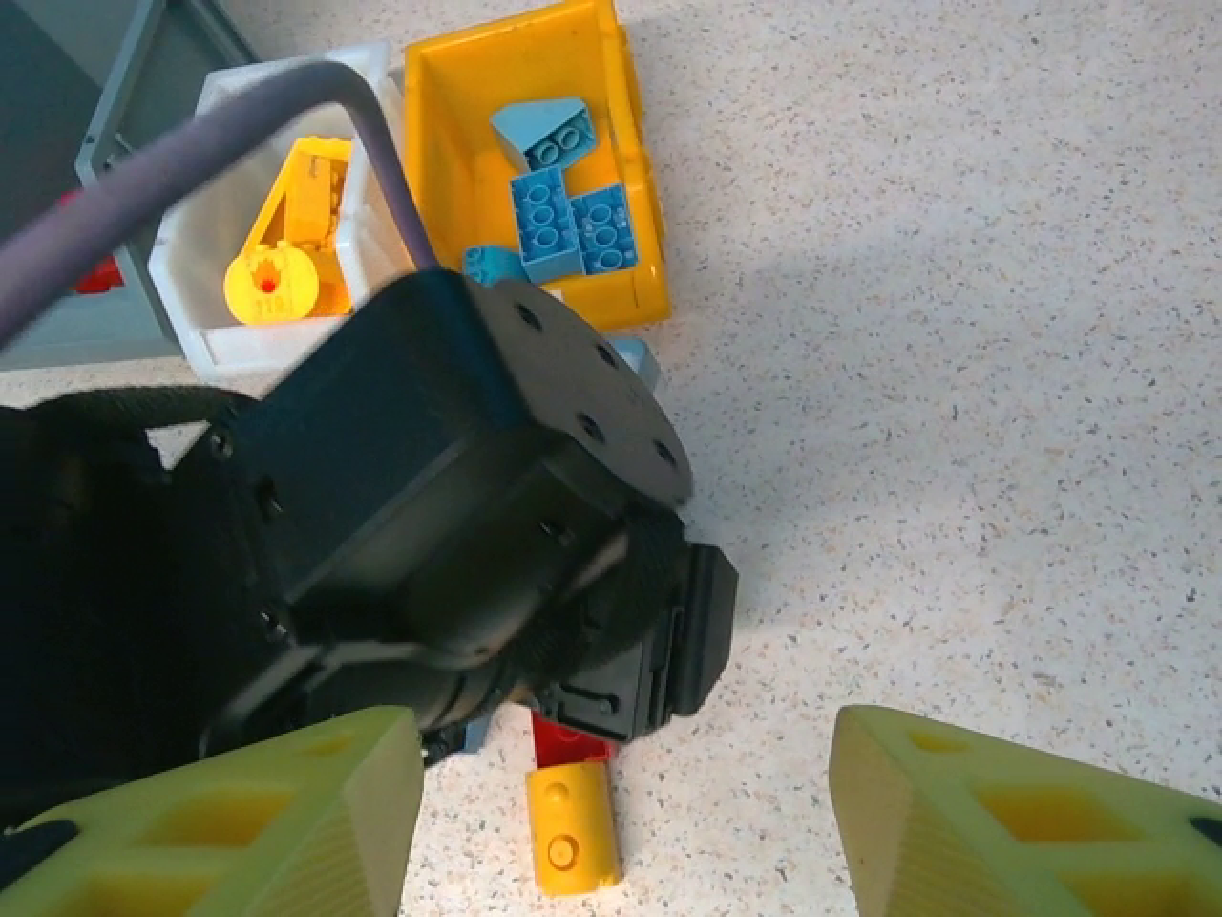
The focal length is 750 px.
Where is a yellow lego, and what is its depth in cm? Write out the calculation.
Location: (575, 826)
Edges: (532, 833), (614, 823)
Apparent span = √((614 − 532)² + (833 − 823)²) = 83 px
Real span ≈ 3.3 cm
Distance from the camera = focal length × real span / apparent span = 750 × 3.3 / 83 = 29.8 cm
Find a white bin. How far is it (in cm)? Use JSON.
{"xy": [191, 239], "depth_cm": 41.2}
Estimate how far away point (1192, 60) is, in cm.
39.6
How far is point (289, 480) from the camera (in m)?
0.126
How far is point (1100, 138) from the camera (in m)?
0.390
